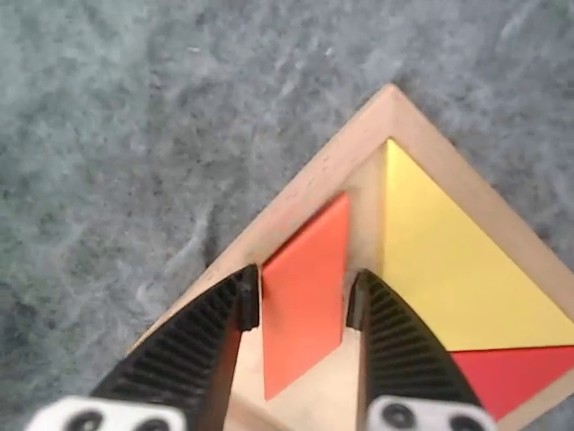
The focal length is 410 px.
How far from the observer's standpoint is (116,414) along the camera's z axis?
0.236ft

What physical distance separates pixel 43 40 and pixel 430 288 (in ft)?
0.443

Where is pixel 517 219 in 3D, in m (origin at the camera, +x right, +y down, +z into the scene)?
(0.069, 0.003, 0.121)

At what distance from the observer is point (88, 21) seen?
11.2 cm

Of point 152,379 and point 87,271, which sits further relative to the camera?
point 87,271

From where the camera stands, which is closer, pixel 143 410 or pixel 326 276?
pixel 143 410

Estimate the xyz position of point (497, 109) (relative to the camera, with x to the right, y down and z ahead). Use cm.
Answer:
(6.1, -2.9, 11.7)

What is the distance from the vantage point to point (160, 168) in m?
0.125

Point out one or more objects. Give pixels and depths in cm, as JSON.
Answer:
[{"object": "yellow triangle", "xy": [439, 270], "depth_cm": 12.7}, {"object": "wooden tray", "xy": [314, 180], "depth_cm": 12.1}]

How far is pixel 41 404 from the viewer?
0.157 metres

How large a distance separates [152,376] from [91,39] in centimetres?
9.0

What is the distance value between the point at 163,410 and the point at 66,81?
0.309ft

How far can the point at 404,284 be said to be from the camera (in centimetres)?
13.0

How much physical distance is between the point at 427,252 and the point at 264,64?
0.242ft

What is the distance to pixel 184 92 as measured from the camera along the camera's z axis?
0.385ft

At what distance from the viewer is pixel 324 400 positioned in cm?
15.2

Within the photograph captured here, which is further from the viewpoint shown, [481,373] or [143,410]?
[481,373]

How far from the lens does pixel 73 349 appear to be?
0.486 ft
